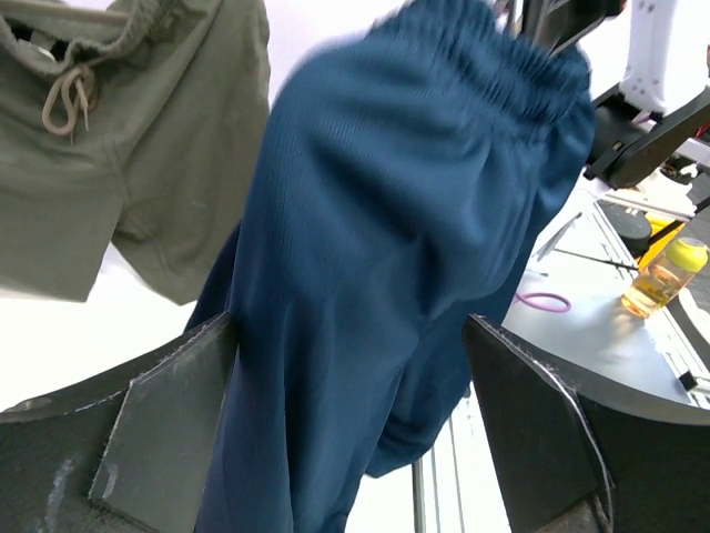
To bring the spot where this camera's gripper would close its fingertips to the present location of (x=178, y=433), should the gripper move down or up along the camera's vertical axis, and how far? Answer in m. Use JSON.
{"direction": "down", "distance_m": 0.019}

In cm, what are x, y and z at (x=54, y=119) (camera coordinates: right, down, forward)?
(-28.4, -14.2, 40.3)

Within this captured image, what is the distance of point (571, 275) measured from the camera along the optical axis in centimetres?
93.4

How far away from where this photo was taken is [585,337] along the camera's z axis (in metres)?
0.794

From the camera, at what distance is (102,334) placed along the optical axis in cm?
55.9

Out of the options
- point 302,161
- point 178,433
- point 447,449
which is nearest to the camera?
point 178,433

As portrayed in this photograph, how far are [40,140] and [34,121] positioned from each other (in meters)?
0.020

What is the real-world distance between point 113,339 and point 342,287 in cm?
53.1

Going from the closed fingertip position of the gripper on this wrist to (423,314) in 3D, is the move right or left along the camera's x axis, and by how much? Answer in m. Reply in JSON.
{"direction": "right", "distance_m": 0.030}

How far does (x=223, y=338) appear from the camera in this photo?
0.134m

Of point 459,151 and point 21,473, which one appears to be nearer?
point 21,473

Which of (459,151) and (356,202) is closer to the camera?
(356,202)

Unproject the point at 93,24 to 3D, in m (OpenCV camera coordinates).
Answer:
(-0.245, -0.229, 0.399)

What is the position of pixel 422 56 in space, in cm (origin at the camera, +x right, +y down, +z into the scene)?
(2.2, -7.1, 14.3)

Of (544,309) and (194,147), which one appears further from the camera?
(544,309)

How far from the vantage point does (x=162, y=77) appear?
0.433 m

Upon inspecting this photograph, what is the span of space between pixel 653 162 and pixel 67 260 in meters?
0.713

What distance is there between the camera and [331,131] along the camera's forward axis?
0.408 ft

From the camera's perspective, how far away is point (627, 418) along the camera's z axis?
63mm

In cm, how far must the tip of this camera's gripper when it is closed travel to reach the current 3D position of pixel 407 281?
3.0

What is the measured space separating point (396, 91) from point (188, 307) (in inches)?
22.21

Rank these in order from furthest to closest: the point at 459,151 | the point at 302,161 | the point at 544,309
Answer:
the point at 544,309, the point at 459,151, the point at 302,161

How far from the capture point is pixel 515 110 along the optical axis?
17.8 cm

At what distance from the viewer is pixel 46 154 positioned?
0.434 m

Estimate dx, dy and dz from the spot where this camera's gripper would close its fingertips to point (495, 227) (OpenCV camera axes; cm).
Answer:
(5.8, -3.7, 2.5)

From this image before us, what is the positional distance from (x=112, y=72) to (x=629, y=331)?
3.077ft

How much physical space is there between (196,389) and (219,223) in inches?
20.60
